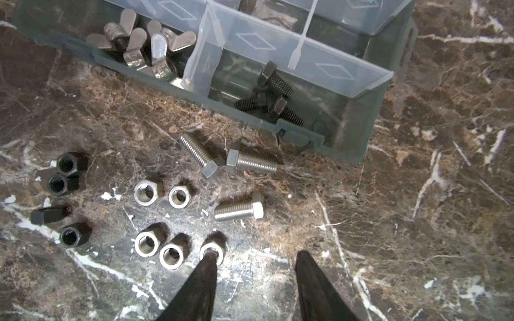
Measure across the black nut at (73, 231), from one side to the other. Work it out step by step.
Physical span ≈ 2.1 cm
Opposite edges: (71, 224), (79, 245)
Span in the image = √((79 − 71)² + (245 − 224)²) = 22 px
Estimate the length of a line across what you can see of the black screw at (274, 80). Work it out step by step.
Physical span ≈ 3.3 cm
Opposite edges: (261, 72), (291, 91)
Span in the image = √((291 − 261)² + (91 − 72)²) = 36 px
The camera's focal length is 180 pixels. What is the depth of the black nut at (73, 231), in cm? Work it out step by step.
Distance = focal length × physical span / span in the image = 180 × 2.1 / 22 = 17.2 cm
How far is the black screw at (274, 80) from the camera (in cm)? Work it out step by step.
Distance = focal length × physical span / span in the image = 180 × 3.3 / 36 = 16.5 cm
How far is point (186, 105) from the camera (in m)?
0.191
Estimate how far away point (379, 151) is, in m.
0.191
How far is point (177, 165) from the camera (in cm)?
19.1
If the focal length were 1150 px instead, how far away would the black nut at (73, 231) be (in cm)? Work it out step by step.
Distance = focal length × physical span / span in the image = 1150 × 2.1 / 22 = 109.8 cm
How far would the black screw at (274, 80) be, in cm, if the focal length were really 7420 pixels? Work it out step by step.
Distance = focal length × physical span / span in the image = 7420 × 3.3 / 36 = 680.2 cm
